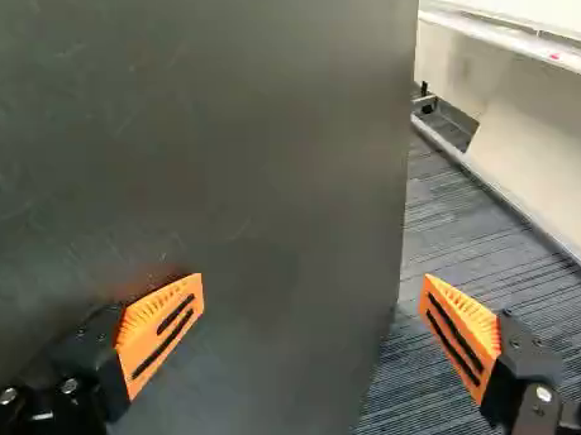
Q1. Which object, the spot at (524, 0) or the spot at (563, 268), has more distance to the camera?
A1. The spot at (563, 268) is the more distant one.

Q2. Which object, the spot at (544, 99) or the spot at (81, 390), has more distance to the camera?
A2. The spot at (544, 99) is the more distant one.

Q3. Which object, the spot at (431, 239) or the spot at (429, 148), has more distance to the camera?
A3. The spot at (429, 148) is the more distant one.

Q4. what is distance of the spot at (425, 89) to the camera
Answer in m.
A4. About 2.018 m from the camera.

